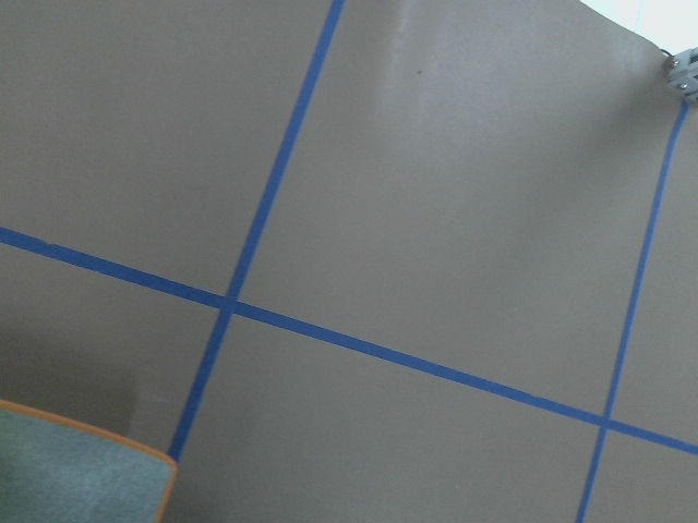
Measure how far the spot at [612, 44] and the spot at [58, 401] are from each other. Give it in inches.
Answer: 24.0
What's the distance between the spot at [168, 410] and the spot at [175, 326]? Give it in inches.
Answer: 2.5
Distance from camera: which is greater, the spot at [175, 326] or the spot at [606, 136]?
Answer: spot at [606, 136]
From the camera's viewpoint, is the spot at [99, 423] closer in than the spot at [612, 44]?
Answer: yes
